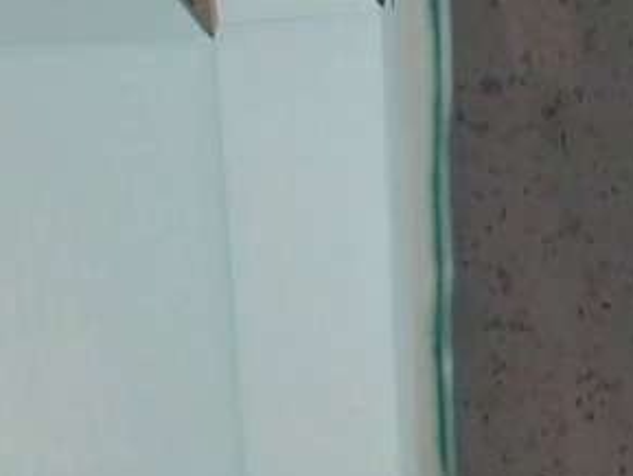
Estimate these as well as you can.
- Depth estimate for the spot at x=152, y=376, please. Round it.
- Approximately 0.20 m.
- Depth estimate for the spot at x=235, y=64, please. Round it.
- Approximately 0.19 m.
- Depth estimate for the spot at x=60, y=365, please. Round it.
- Approximately 0.20 m.
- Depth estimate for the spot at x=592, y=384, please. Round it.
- Approximately 0.20 m.
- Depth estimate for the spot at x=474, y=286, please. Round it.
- Approximately 0.20 m.
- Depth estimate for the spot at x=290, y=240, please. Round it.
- Approximately 0.19 m.
